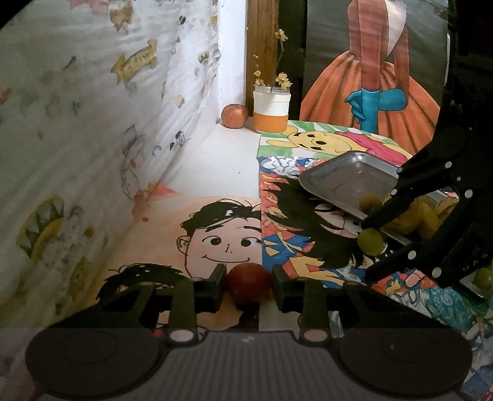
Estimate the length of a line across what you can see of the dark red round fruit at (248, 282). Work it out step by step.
Real span ≈ 2.8 cm
Edge pixels: (246, 262), (251, 303)
Apparent span = √((251 − 246)² + (303 − 262)²) = 41 px
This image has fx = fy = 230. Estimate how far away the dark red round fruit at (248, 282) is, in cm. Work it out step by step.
Depth = focal length × real span ÷ apparent span = 230 × 2.8 ÷ 41 = 15.7 cm
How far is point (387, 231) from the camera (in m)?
0.210
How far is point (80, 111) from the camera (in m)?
0.095
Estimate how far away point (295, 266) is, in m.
0.186
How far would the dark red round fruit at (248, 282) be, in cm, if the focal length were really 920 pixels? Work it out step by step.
Depth = focal length × real span ÷ apparent span = 920 × 2.8 ÷ 41 = 62.8 cm
